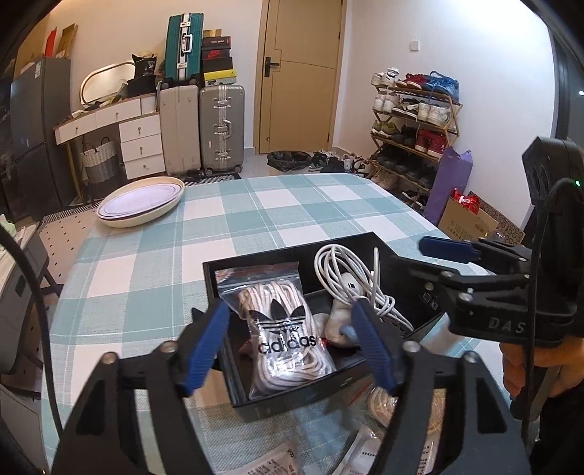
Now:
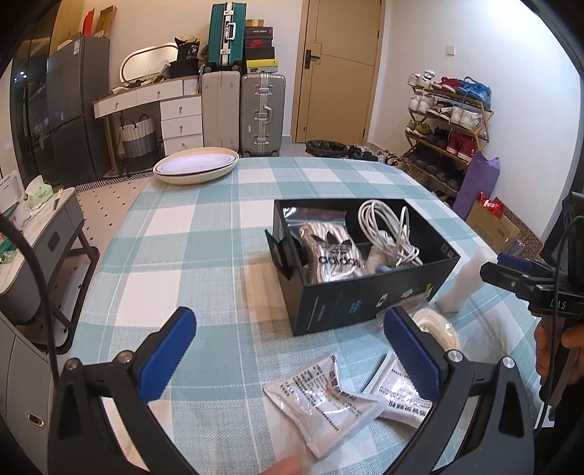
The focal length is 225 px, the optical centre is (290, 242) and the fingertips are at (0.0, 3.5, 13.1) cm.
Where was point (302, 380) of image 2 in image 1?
[258, 473]
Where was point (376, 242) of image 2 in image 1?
[340, 295]
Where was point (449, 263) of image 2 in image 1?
[432, 323]
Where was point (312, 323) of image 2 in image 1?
[263, 414]
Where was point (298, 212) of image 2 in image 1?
[236, 273]
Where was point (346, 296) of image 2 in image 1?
[295, 395]
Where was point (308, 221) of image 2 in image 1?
[248, 283]
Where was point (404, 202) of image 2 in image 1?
[372, 236]
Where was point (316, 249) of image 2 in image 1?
[256, 330]
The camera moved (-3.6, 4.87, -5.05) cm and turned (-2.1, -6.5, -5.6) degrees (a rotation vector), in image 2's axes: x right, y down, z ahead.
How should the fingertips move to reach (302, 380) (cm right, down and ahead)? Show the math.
Match in image 1: (258, 473)
Lens distortion: too large to triangulate
Depth by eye ≈ 15.5 cm
Right of the camera ≈ 0.9 cm
Down from the camera ≈ 11.0 cm
From the fingertips = (right, down, depth) - fingertips = (0.9, 11.0, 15.5) - (0.0, 3.5, 13.1) = (0.9, 7.5, 2.4) cm
Between the fingers? no
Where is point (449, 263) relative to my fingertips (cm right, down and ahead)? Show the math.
Match in image 1: (432, 323)
Lens distortion: too large to triangulate
Depth by eye ≈ 18.5 cm
Right of the camera ≈ 16.0 cm
Down from the camera ≈ 2.1 cm
From the fingertips = (right, down, depth) - fingertips = (16.0, 2.1, 18.5) - (0.0, 3.5, 13.1) = (16.0, -1.4, 5.4) cm
Between the fingers? no
